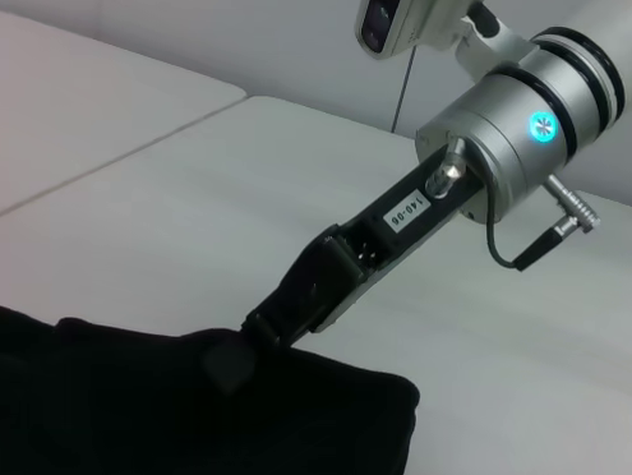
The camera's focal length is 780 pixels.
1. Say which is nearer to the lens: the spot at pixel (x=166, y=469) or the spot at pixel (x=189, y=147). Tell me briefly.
The spot at pixel (x=166, y=469) is nearer.
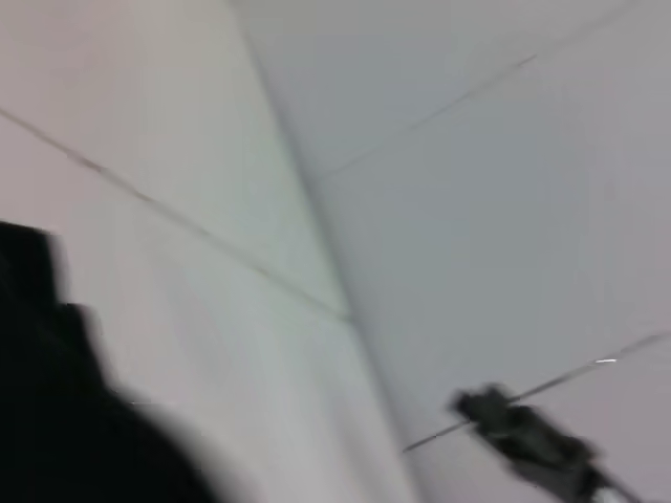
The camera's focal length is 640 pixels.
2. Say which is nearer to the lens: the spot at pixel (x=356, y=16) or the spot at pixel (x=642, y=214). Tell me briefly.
The spot at pixel (x=642, y=214) is nearer.
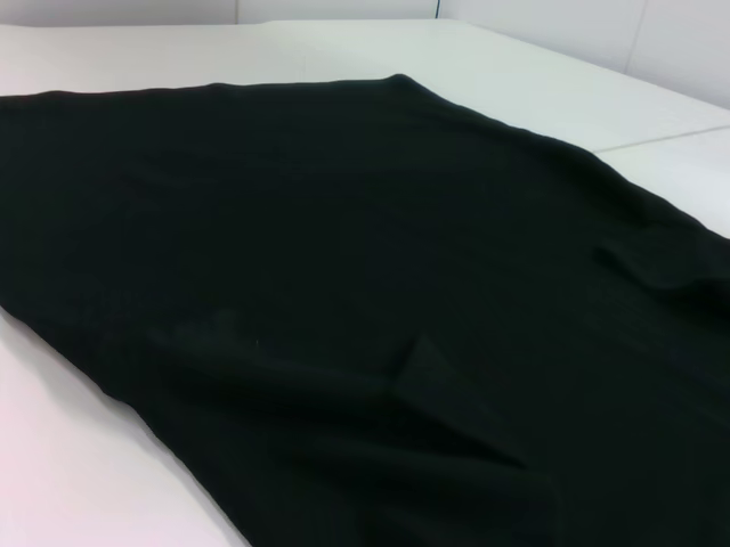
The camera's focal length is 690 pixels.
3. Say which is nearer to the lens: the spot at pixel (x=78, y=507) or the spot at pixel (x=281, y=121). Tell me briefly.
The spot at pixel (x=78, y=507) is nearer.
